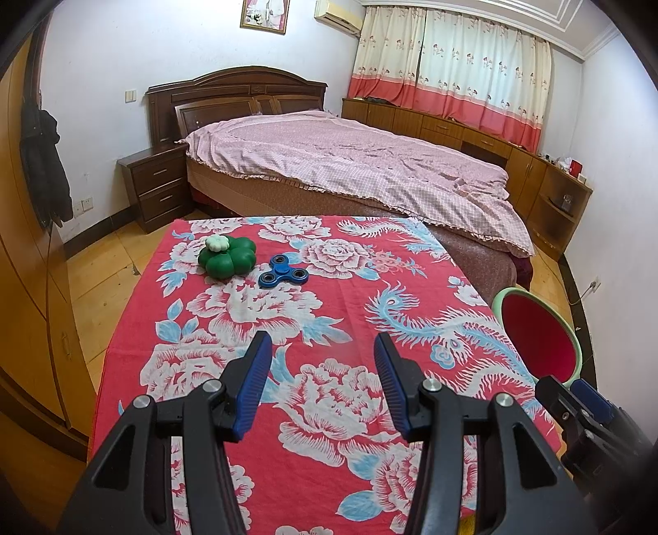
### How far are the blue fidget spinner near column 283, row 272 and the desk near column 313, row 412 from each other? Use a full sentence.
The segment joining the blue fidget spinner near column 283, row 272 and the desk near column 313, row 412 has a length of 20.5 cm.

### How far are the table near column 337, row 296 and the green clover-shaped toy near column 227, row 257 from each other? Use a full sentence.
The segment joining the table near column 337, row 296 and the green clover-shaped toy near column 227, row 257 has a length of 17.1 cm.

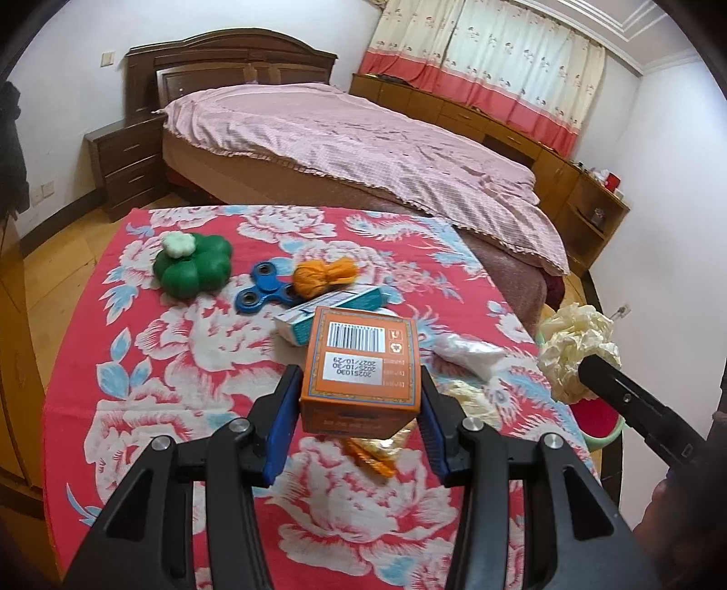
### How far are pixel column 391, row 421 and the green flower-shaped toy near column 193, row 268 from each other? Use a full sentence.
The segment joining pixel column 391, row 421 and the green flower-shaped toy near column 193, row 268 has a length of 24.1 cm.

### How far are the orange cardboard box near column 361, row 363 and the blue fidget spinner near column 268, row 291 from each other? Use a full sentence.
The segment joining the orange cardboard box near column 361, row 363 and the blue fidget spinner near column 268, row 291 has a length of 19.4 cm.

